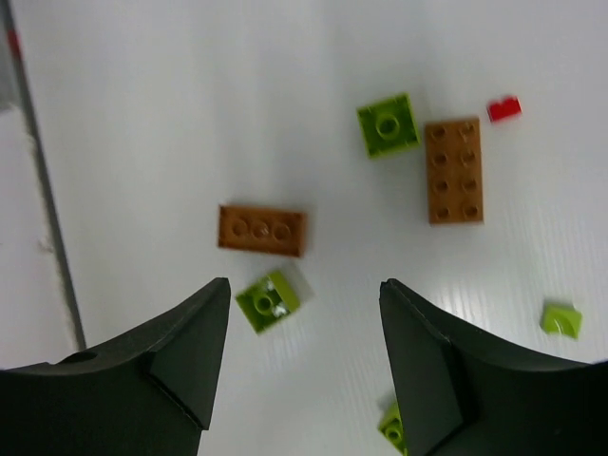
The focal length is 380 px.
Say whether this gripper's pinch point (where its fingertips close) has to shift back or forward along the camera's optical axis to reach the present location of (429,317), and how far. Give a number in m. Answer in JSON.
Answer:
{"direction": "back", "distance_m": 0.050}

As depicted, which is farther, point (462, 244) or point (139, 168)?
point (139, 168)

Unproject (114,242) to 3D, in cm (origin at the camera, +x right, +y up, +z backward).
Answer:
(-16.3, -0.8, -30.8)

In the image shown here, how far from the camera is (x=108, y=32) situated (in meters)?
0.294

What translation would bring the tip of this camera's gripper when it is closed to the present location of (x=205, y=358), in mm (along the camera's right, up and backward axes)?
(-29, -17, 36)

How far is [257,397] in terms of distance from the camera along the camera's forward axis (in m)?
0.282

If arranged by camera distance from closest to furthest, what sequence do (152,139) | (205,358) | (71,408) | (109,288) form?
(71,408), (205,358), (152,139), (109,288)

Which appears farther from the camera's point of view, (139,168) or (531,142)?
(139,168)

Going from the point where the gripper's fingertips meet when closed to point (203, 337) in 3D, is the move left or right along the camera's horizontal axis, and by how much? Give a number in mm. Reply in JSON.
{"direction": "left", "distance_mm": 29}

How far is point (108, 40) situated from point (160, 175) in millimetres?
117

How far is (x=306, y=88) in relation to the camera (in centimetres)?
25.5

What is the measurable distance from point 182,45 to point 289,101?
0.317 feet

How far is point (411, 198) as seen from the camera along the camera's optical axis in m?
0.242

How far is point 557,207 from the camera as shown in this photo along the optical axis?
0.721ft

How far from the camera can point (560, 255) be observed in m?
0.221

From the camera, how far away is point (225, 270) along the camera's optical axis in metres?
0.282

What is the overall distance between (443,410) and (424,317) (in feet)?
0.080

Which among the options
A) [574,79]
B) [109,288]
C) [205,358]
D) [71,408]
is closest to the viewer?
[71,408]

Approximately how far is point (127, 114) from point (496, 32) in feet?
0.880

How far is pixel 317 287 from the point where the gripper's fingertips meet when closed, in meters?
0.116

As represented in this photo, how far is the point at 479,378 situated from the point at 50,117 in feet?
1.239

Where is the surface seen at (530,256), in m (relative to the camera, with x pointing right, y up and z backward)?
(0.134, -0.015, -0.225)

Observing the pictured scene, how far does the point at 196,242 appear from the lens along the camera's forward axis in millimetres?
287

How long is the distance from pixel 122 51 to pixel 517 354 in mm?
335

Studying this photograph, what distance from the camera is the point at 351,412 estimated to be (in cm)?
26.4

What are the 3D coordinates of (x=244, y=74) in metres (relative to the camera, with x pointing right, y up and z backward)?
(-0.047, 0.113, -0.266)

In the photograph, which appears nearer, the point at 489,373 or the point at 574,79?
the point at 489,373
